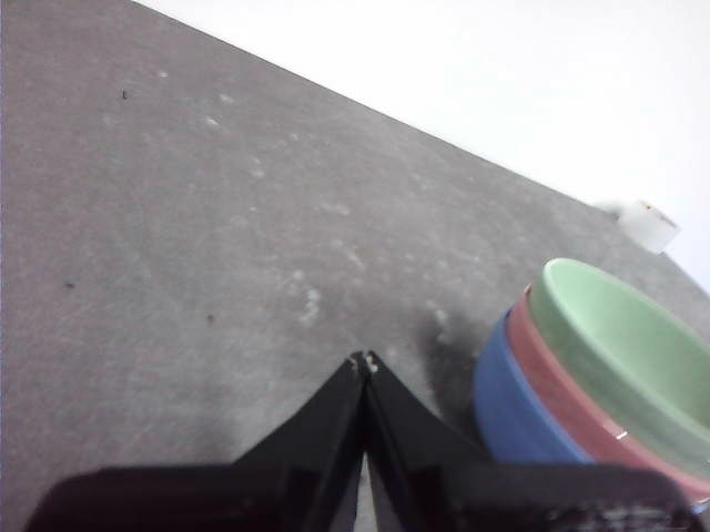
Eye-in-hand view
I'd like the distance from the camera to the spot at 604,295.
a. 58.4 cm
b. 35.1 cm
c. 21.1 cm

b

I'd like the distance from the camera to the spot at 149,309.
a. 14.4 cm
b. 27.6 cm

b

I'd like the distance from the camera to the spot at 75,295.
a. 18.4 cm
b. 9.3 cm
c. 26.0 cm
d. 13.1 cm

c

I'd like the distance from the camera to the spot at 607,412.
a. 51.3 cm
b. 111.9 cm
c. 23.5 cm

c

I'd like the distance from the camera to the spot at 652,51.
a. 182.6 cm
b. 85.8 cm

b

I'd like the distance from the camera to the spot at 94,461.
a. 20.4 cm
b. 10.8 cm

a

